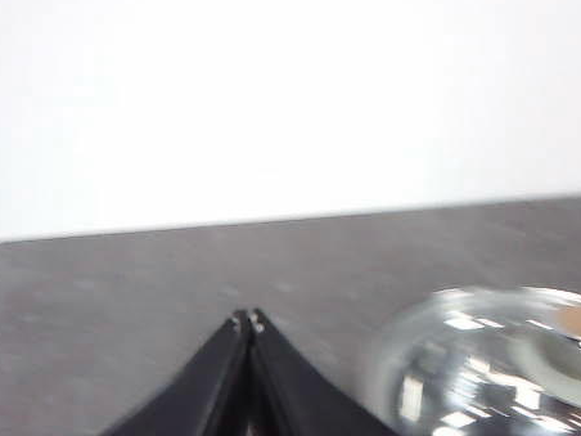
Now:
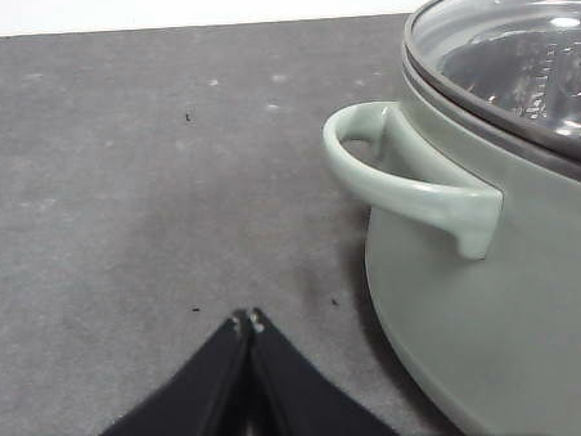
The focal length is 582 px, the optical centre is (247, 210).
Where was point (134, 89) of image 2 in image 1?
[168, 299]
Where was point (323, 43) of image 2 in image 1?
[322, 245]
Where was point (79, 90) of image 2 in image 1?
[123, 301]
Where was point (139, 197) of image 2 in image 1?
hidden
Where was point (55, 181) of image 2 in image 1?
[109, 404]
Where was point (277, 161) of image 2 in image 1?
hidden
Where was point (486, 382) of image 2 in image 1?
out of view
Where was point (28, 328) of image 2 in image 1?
out of view
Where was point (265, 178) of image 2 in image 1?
hidden
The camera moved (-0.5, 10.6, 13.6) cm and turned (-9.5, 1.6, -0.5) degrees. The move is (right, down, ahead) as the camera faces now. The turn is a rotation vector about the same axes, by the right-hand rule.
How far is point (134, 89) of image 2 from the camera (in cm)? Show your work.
Same point in image 1: (168, 299)
Lens distortion: small
Corrected for the turn = (168, 299) rotated by (9.5, -1.6, 0.5) degrees = (152, 201)
Parallax in y = 201 - 89 = 112 px
Pixels from centre = 201 - 210 = -9 px
Depth = (focal length · move down - pixels from centre · move ahead) / parallax = (582 · 10.6 - (-9) · 13.6) / 112 = (6169.2 - (-122.4)) / 112 = 6291.6 / 112 = 56.2 cm
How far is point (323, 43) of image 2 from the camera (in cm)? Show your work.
Same point in image 1: (322, 245)
Lens distortion: small
Corrected for the turn = (322, 245) rotated by (9.5, -1.6, 0.5) degrees = (306, 149)
Parallax in y = 149 - 43 = 106 px
Pixels from centre = 149 - 210 = -61 px
Depth = (focal length · move down - pixels from centre · move ahead) / parallax = (582 · 10.6 - (-61) · 13.6) / 106 = (6169.2 - (-829.6)) / 106 = 6998.8 / 106 = 66.0 cm
